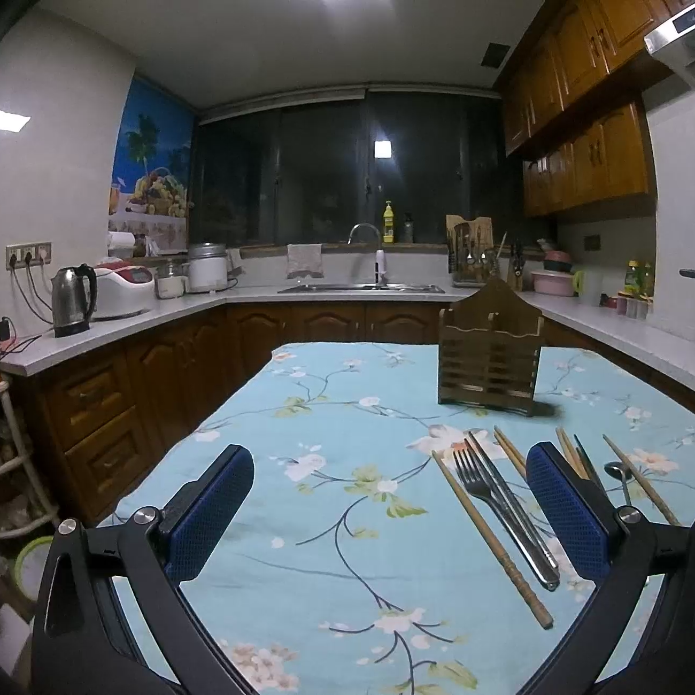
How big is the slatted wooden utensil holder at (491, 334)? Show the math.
Physical span: about 19.0 cm
Edges: (480, 405), (499, 279)
Span in pixels = sqrt((499 - 480)^2 + (405 - 279)^2) = 127 px
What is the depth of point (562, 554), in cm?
19.6
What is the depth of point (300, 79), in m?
1.65
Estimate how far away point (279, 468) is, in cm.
31.5
